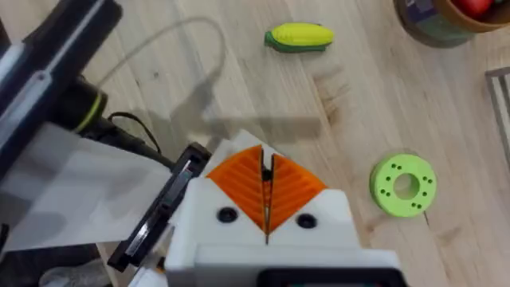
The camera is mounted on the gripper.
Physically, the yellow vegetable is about 9.1 centimeters in length.
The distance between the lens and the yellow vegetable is 37.0 centimeters.
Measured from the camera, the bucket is 37.6 centimeters away.
